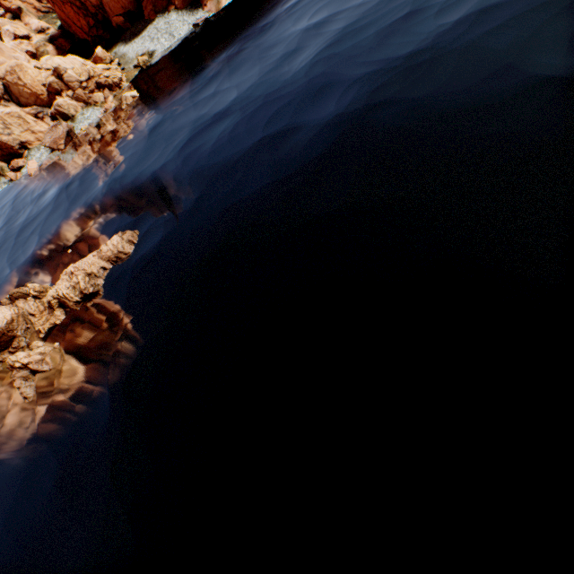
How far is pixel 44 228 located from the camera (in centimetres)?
2427

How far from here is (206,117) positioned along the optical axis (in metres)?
21.6

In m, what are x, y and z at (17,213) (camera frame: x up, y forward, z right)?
(7.78, 30.17, -28.33)

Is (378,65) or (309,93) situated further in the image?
(309,93)

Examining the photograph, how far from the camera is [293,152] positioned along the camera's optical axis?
1440cm

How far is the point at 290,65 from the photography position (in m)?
20.0

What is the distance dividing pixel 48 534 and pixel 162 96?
34558mm

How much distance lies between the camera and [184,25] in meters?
41.2

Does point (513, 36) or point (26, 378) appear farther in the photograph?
point (26, 378)

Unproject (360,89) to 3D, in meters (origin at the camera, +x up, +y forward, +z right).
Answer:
(10.10, 14.66, 3.78)

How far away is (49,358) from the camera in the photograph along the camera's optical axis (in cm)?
1416

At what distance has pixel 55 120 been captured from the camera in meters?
39.2

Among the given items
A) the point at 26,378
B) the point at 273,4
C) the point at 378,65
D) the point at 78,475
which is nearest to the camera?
the point at 78,475

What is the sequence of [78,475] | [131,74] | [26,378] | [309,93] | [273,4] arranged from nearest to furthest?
[78,475] < [26,378] < [309,93] < [273,4] < [131,74]

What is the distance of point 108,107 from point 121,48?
22.5 metres

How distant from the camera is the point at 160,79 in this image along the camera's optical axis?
110ft

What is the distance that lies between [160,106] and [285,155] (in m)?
21.2

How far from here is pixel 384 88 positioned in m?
13.9

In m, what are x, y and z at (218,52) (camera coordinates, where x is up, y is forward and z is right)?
(23.72, 29.03, -6.94)

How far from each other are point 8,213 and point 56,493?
34691 millimetres

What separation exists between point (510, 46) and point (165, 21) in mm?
52029

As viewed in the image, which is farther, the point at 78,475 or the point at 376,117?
the point at 376,117

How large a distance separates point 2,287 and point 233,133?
2073 centimetres
